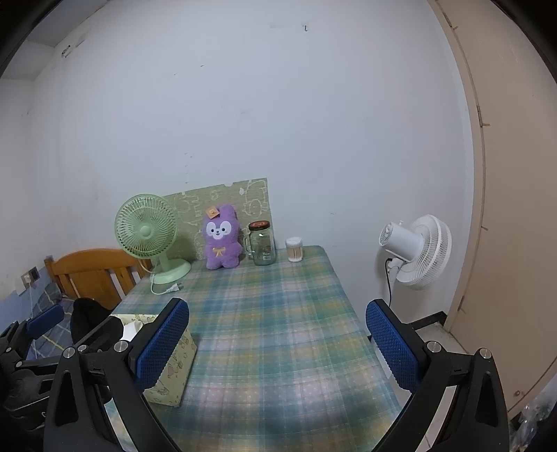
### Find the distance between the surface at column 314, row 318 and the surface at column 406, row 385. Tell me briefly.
approx 41.1 centimeters

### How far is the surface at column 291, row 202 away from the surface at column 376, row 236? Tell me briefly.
Roughly 38.5 centimeters in a straight line.

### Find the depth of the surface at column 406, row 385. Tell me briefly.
The camera is 5.8 centimeters from the surface at column 406, row 385.

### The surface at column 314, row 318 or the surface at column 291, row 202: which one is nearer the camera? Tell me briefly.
Going with the surface at column 314, row 318.

